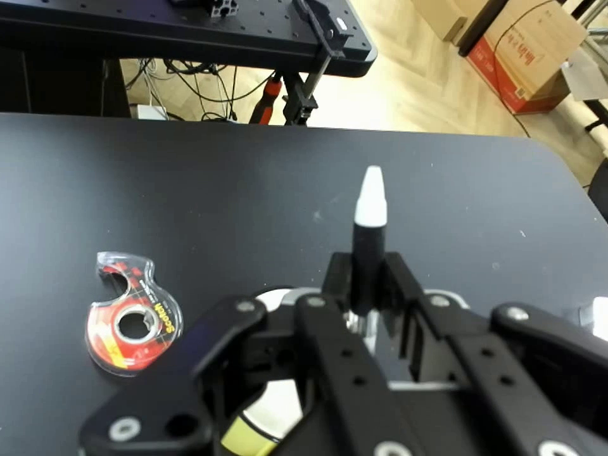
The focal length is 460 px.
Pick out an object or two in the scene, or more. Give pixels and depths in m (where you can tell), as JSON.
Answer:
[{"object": "pen", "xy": [370, 213], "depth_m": 0.153}, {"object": "clear-and-red tape dispenser", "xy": [103, 335]}]

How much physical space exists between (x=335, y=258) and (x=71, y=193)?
292mm

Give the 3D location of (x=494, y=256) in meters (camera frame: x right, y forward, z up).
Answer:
(0.209, 0.523, -0.031)

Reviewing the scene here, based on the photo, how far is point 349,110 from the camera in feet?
6.113

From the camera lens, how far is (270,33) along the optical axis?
486 millimetres

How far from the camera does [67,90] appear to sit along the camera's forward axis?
49.6 cm

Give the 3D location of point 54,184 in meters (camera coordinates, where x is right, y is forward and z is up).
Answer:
(-0.203, 0.369, 0.035)

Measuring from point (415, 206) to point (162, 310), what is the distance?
1.002ft

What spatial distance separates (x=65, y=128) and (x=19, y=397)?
0.757 feet

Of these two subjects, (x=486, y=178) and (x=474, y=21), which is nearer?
(x=486, y=178)

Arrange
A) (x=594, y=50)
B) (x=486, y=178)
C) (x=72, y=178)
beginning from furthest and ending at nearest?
(x=594, y=50) → (x=486, y=178) → (x=72, y=178)

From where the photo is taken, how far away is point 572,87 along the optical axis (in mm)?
2154

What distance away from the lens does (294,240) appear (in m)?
0.431

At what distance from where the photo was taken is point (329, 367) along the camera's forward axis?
94 millimetres

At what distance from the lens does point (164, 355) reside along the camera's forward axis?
102 millimetres

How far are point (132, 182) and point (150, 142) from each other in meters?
0.052

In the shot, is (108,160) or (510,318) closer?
(510,318)

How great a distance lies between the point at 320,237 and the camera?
0.444 metres
